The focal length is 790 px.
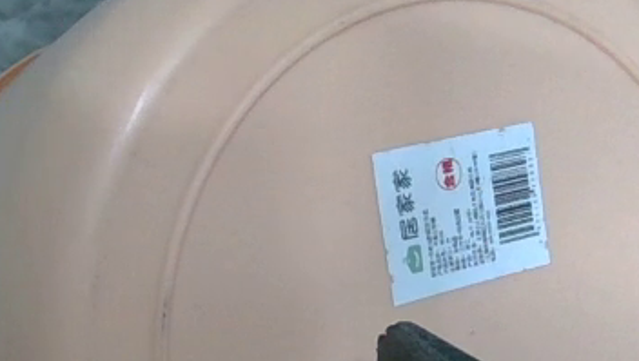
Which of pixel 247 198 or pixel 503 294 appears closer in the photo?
pixel 247 198

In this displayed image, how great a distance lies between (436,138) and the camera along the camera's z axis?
0.166 m

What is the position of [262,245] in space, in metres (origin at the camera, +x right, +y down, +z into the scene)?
(-0.011, 0.012, 0.142)

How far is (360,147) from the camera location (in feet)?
0.508

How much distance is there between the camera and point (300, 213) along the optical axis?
5.80 inches

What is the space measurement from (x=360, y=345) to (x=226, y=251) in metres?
0.036

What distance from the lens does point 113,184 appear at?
0.125 meters

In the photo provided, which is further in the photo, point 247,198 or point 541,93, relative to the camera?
point 541,93

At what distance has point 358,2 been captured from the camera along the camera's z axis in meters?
0.152

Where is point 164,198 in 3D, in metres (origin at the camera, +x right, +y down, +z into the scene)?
(-0.026, 0.003, 0.129)

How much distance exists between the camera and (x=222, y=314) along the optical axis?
137 millimetres

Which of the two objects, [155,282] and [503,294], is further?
[503,294]

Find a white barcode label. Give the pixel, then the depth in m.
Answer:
(462, 211), 0.170 m

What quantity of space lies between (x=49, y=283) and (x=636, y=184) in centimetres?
13.5

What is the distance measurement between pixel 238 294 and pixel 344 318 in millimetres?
25

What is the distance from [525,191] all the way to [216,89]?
0.252ft

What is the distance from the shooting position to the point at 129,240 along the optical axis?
0.126 meters

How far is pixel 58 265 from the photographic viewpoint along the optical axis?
122 millimetres
